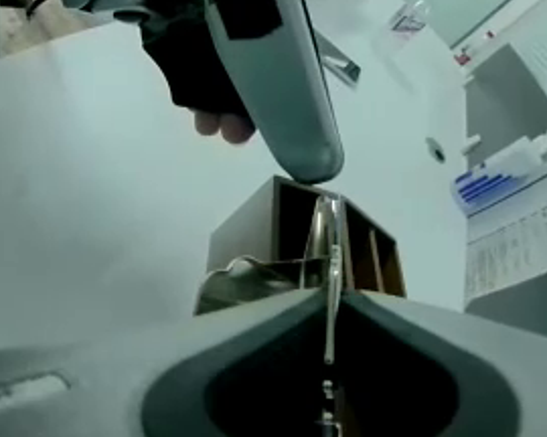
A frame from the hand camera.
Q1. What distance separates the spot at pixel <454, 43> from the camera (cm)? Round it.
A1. 164 centimeters from the camera.

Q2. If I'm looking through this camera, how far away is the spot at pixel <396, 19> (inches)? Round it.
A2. Close to 21 inches.

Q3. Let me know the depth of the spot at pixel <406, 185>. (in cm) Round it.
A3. Close to 45 centimeters.

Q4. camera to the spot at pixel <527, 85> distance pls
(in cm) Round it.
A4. Around 53 centimeters.

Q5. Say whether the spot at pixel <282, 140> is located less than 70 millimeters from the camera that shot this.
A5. No.

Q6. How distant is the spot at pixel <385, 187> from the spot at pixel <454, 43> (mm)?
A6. Close to 1995 millimeters.

